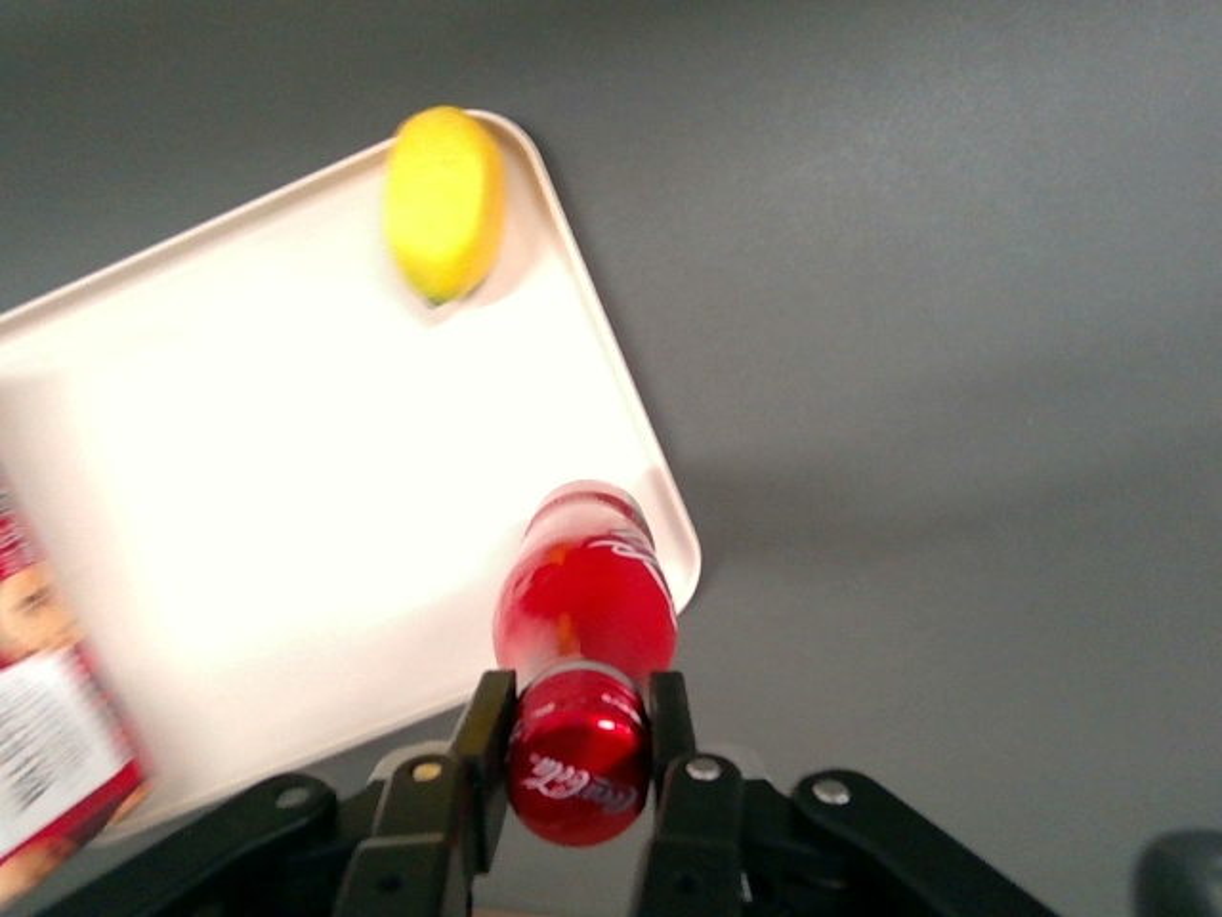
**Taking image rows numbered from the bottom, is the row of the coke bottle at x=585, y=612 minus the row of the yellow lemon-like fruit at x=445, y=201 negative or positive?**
negative

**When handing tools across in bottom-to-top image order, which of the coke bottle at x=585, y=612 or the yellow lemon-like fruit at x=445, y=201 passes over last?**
the yellow lemon-like fruit

